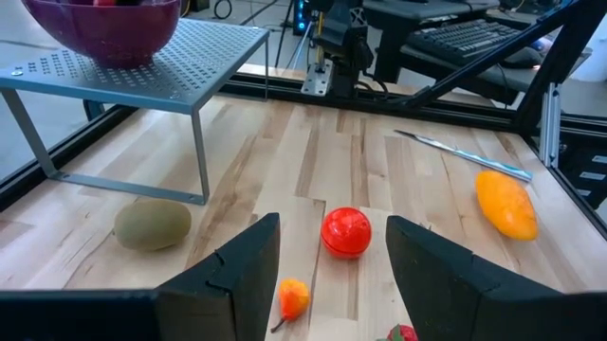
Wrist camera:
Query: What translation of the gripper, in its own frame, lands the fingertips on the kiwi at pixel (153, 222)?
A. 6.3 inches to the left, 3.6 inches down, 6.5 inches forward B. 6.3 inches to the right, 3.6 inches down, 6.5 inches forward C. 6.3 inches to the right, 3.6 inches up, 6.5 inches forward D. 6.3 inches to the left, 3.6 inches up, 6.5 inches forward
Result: A. 6.3 inches to the left, 3.6 inches down, 6.5 inches forward
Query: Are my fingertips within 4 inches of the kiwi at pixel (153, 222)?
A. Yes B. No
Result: B. No
